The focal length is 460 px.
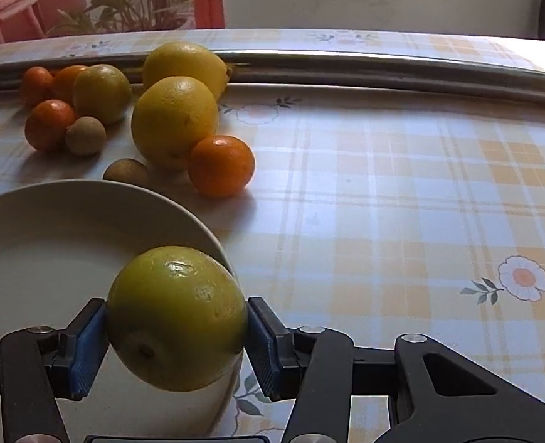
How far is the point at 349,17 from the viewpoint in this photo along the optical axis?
4.526ft

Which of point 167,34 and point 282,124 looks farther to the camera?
point 167,34

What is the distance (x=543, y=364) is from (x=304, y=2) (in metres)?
1.378

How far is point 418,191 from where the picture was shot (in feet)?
0.907

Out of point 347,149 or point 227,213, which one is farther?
point 347,149

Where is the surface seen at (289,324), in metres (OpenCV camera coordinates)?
(0.009, 0.047, 0.213)

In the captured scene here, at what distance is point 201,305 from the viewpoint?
118mm

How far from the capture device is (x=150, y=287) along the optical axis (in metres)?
0.118

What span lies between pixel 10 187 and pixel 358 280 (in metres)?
0.236

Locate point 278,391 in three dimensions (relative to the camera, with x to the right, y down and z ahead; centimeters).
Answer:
(0.2, 3.7, 9.9)

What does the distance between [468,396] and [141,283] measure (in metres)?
0.085

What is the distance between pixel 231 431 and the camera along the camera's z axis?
173 millimetres

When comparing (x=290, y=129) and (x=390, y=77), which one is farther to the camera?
(x=390, y=77)

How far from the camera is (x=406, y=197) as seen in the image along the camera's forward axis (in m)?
0.273

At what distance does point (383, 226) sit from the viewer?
0.256 metres

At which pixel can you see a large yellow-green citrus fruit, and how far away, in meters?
[178,317], 0.115 meters

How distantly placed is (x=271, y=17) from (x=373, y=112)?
1185 mm

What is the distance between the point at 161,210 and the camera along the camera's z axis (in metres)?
0.231
